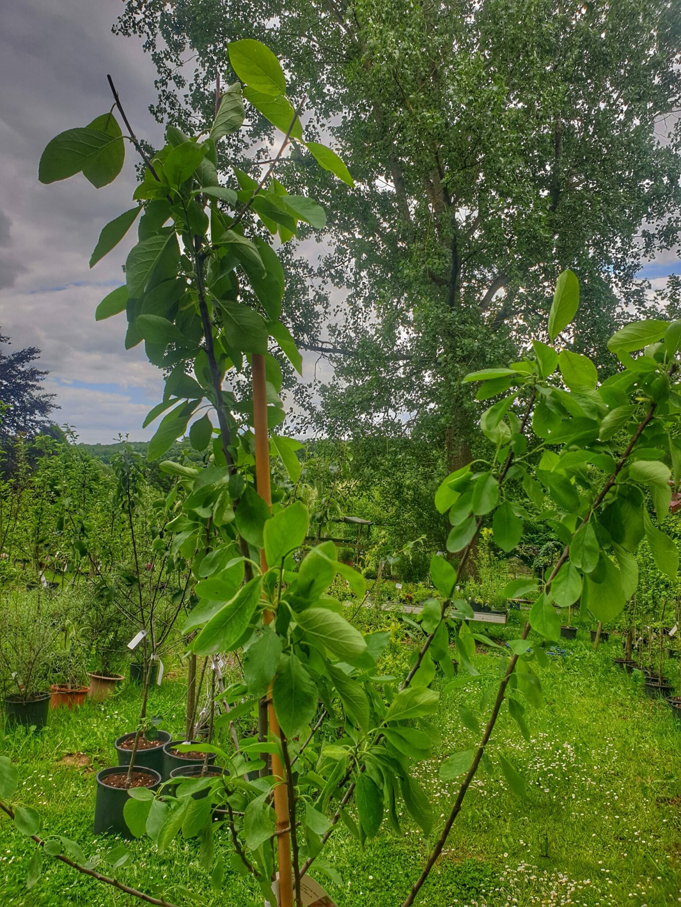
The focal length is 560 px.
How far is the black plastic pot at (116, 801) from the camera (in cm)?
238.3
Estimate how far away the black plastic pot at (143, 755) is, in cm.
278.1
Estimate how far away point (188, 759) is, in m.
2.62
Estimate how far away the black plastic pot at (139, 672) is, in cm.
456.6
